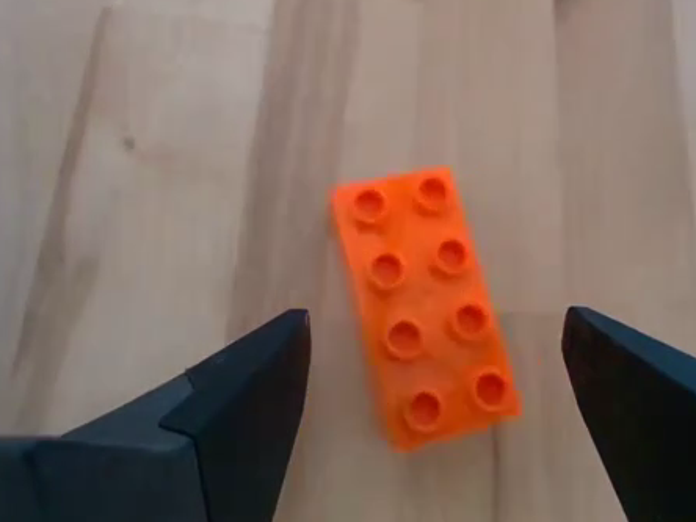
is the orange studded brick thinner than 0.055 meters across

Yes

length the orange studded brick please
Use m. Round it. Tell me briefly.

Somewhere around 0.06 meters.

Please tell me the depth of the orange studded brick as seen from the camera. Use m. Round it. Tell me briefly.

0.11 meters or so.

